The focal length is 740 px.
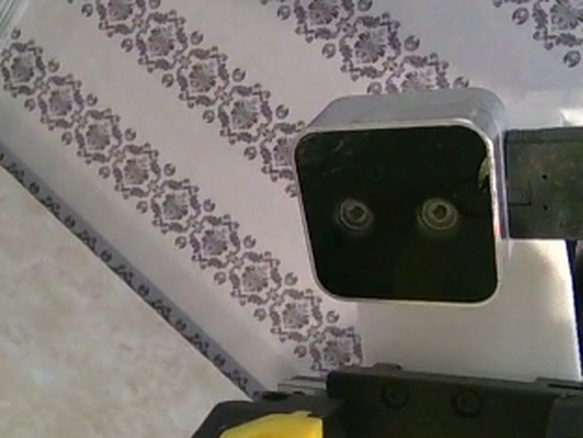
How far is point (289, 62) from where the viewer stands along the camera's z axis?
74.0 cm

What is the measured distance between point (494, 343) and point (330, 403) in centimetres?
4.2

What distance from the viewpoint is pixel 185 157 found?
796mm

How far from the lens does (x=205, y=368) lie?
0.75 metres

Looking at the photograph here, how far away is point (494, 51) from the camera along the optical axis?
683mm

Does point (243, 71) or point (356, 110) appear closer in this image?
point (356, 110)

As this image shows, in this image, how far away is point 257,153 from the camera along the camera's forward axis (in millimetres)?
771

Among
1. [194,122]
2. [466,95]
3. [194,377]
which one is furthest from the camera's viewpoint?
[194,122]

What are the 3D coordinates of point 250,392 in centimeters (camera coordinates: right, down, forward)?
(-4.5, 19.0, 80.1)

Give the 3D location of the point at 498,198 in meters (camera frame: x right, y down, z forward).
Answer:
(0.041, -0.004, 0.147)

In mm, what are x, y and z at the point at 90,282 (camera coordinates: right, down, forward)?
(-203, 64, 732)

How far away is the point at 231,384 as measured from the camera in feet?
2.47

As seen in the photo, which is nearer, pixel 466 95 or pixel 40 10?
pixel 466 95

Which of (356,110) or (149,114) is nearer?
(356,110)

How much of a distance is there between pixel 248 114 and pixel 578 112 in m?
0.63

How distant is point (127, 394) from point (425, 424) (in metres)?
0.52

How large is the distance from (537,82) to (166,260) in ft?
1.41

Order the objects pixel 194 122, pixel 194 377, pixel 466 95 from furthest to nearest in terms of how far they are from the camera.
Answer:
pixel 194 122, pixel 194 377, pixel 466 95

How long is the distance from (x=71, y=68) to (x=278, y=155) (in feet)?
0.85

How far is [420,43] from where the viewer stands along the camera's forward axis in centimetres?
70.1

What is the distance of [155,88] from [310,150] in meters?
0.66

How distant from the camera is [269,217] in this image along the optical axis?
0.78 metres

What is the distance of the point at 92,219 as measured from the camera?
2.772ft
